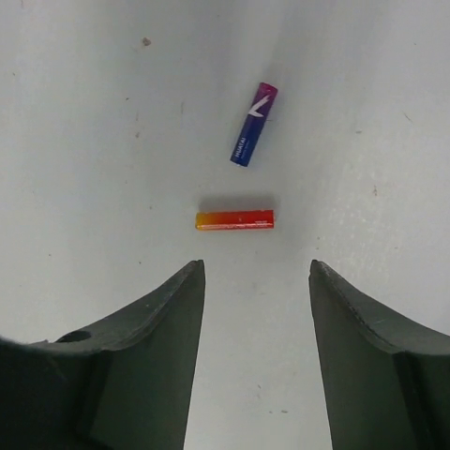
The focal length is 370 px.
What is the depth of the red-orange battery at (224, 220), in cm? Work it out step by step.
Real span ≈ 4.3 cm
Endpoints: (195, 221), (274, 219)
Apparent span = √((274 - 195)² + (221 - 219)²) = 79 px
Distance from the camera = focal length × real span / apparent span = 370 × 4.3 / 79 = 20.1 cm
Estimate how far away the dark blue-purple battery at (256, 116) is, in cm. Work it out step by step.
Real span ≈ 4.2 cm
Endpoints: (238, 163), (269, 85)
Apparent span = √((269 - 238)² + (163 - 85)²) = 84 px
Distance from the camera = focal length × real span / apparent span = 370 × 4.2 / 84 = 18.5 cm
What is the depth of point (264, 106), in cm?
18.5
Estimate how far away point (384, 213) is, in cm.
20.4
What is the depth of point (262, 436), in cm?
24.6
